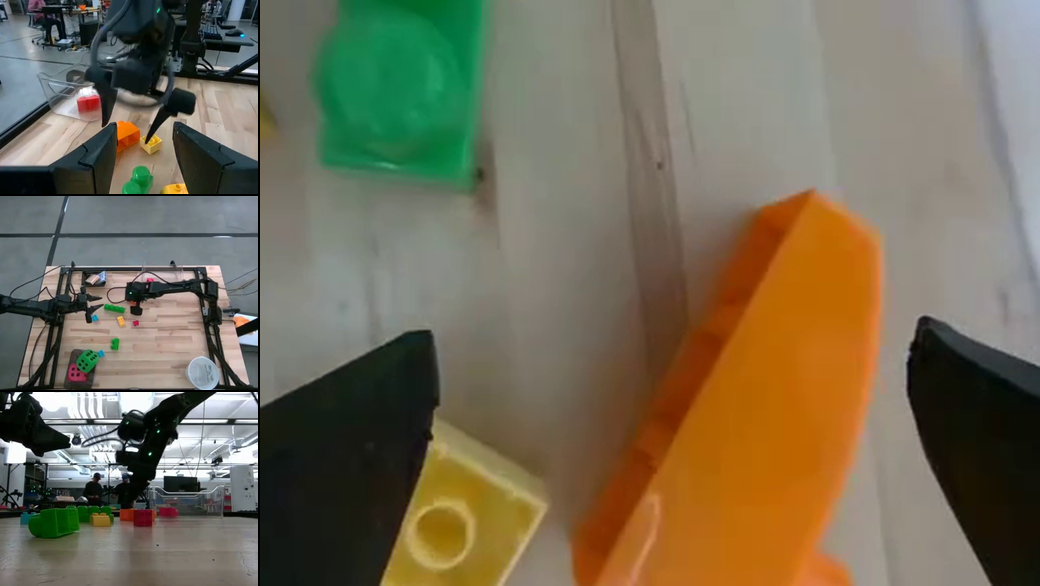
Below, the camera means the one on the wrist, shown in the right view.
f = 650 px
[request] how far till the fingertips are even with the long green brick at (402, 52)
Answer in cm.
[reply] 3.7 centimeters.
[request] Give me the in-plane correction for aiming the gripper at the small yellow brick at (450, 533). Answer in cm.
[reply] Left: 4.6 centimeters and down: 4.7 centimeters.
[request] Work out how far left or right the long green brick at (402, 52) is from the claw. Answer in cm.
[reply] Left: 5.4 centimeters.
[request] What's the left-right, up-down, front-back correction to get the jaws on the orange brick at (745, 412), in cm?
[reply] Right: 1.5 centimeters, down: 2.3 centimeters and forward: 1.9 centimeters.
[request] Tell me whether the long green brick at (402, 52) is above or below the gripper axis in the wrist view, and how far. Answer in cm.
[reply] Up: 4.8 centimeters.
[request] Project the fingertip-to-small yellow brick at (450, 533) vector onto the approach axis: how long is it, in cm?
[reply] 1.0 centimeters.
